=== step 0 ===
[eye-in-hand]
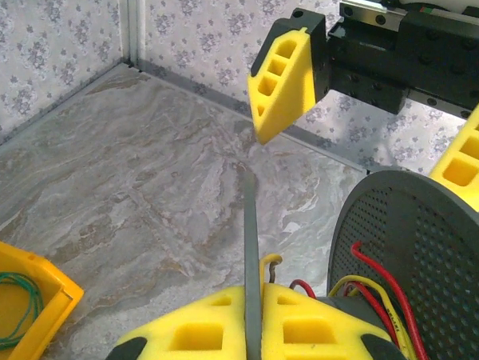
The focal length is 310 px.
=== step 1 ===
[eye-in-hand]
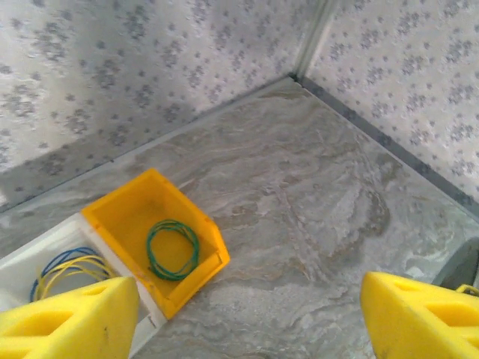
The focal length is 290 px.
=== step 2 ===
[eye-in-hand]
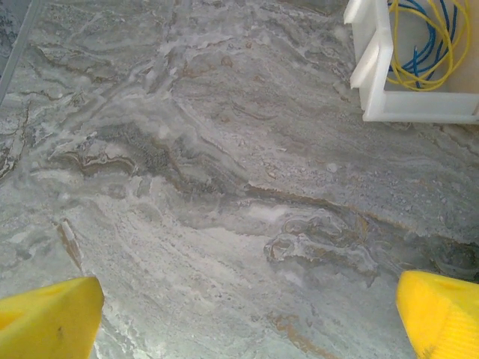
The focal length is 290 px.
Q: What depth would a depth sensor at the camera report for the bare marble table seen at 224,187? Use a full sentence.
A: The distance between the lens and the bare marble table seen at 224,187 is 0.290 meters.
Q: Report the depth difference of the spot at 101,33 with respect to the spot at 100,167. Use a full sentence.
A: The difference in camera distance, the spot at 101,33 minus the spot at 100,167, is 0.049 meters.
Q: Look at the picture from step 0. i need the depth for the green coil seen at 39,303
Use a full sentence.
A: The range from the camera to the green coil seen at 39,303 is 0.382 meters.
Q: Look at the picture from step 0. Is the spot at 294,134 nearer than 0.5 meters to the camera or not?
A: no
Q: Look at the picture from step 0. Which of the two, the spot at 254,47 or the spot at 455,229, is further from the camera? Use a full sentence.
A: Checking the spot at 254,47 against the spot at 455,229, the farther from the camera turns out to be the spot at 254,47.
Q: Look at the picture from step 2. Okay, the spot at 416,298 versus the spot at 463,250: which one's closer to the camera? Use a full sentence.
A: Depth-wise, of the spot at 416,298 and the spot at 463,250, the nearer is the spot at 416,298.
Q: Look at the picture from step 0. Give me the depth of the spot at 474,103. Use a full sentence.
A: The range from the camera to the spot at 474,103 is 0.163 meters.
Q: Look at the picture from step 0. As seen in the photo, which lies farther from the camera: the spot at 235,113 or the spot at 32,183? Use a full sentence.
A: Measured from the camera, the farther of the spot at 235,113 and the spot at 32,183 is the spot at 235,113.
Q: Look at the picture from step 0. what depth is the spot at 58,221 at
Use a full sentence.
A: From where the picture was taken, the spot at 58,221 is about 0.473 meters away.
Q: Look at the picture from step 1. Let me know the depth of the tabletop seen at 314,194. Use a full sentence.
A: The distance from the camera to the tabletop seen at 314,194 is 0.585 meters.
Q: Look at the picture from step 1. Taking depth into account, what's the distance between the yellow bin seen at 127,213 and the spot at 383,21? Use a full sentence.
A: Measured point to point, the yellow bin seen at 127,213 and the spot at 383,21 are 0.664 meters apart.
